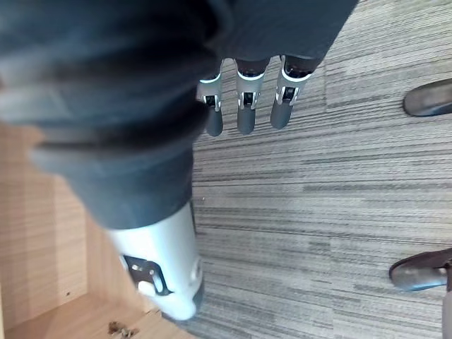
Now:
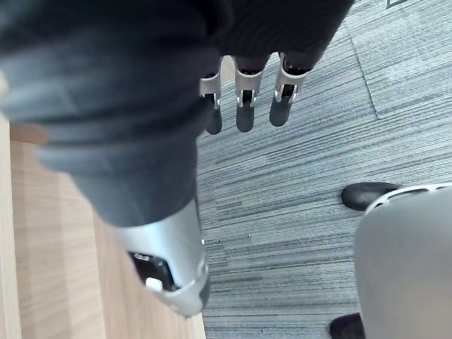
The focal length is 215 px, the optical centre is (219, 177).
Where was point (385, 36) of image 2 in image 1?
[355, 25]
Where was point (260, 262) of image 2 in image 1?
[208, 221]
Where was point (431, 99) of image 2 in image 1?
[378, 100]
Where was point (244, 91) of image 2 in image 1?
on the gripper
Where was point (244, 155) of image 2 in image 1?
hidden
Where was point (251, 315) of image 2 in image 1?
hidden
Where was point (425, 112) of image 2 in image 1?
[368, 112]
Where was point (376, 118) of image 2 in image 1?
[325, 111]
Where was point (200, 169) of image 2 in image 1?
hidden
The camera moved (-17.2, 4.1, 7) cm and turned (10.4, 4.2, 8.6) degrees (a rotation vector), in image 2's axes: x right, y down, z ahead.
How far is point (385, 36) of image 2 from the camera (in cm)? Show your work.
Match in image 1: (355, 25)
Lens distortion: small
Without the rotation = (355, 25) rotated by (-10.4, -4.2, -8.6) degrees = (303, 67)
Disparity in x = 303 - 385 = -82 px
Pixels from centre = 303 - 219 = 84 px
Depth = (focal length · move right - pixels from centre · move ahead) / disparity = (215 · (-17.2) - 84 · 7) / (-82) = (-3698 - 588) / (-82) = -4286 / (-82) = 52.3 cm
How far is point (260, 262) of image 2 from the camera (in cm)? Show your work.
Match in image 1: (208, 221)
Lens distortion: small
Without the rotation = (208, 221) rotated by (-10.4, -4.2, -8.6) degrees = (201, 266)
Disparity in x = 201 - 260 = -59 px
Pixels from centre = 201 - 219 = -18 px
Depth = (focal length · move right - pixels from centre · move ahead) / disparity = (215 · (-17.2) - (-18) · 7) / (-59) = (-3698 - (-126)) / (-59) = -3572 / (-59) = 60.5 cm
